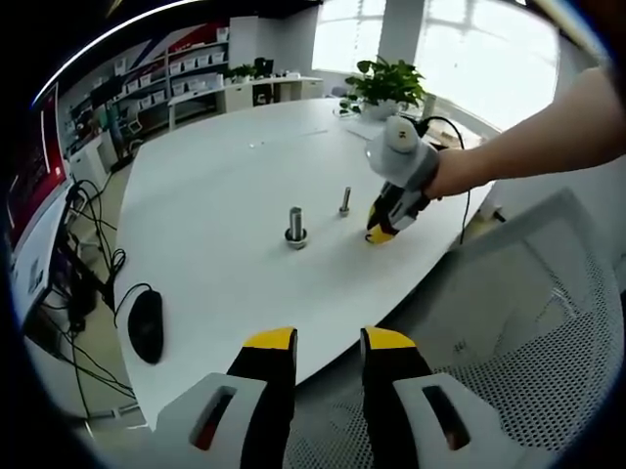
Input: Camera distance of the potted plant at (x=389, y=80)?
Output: It's 29.8in away.
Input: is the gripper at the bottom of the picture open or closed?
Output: it's open, with a gap between its two fingers.
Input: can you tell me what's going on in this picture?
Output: a wide-angle view of an office shows a white table with two upright metal bolts, a black mouse and a leafy plant, while someone's hand holds a grey and black device with a yellow tip on the right and a yellow-tipped gripper is in the foreground.
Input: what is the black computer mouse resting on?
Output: the white table
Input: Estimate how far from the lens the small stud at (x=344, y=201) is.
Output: Its depth is about 14.4in.
